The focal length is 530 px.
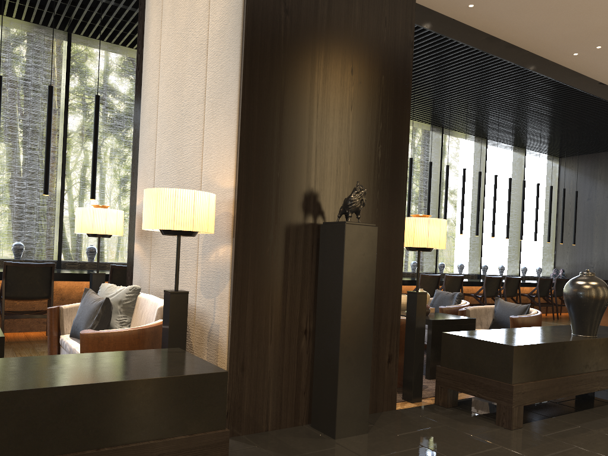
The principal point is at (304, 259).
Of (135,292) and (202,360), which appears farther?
(135,292)

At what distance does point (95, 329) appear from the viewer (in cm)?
349

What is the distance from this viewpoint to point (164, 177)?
3946 mm

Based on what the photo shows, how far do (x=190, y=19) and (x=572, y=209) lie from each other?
41.3 ft

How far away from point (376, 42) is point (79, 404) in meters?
2.73

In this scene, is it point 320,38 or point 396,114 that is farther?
point 396,114

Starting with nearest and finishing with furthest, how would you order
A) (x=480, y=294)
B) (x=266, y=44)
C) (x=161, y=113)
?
(x=266, y=44), (x=161, y=113), (x=480, y=294)

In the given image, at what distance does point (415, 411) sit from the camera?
139 inches

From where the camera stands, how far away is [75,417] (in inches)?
72.7

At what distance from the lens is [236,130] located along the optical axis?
2.95 meters

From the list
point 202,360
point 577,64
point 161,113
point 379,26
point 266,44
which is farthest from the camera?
point 577,64

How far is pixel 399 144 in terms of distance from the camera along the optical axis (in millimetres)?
3500

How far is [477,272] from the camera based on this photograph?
40.2ft

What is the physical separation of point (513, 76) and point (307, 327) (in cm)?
679

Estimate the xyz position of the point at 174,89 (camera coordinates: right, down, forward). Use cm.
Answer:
(-94, -123, 382)

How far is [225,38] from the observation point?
3112 mm

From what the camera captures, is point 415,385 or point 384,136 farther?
point 415,385

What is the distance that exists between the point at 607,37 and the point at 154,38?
244 inches

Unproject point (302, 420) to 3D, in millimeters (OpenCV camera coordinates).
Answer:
(-9, 963, 3132)

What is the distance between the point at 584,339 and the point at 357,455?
2.02 meters

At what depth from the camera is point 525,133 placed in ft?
37.8

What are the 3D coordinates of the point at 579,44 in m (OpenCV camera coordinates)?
(3.88, -3.03, 7.41)

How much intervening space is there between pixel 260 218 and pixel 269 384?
946 millimetres
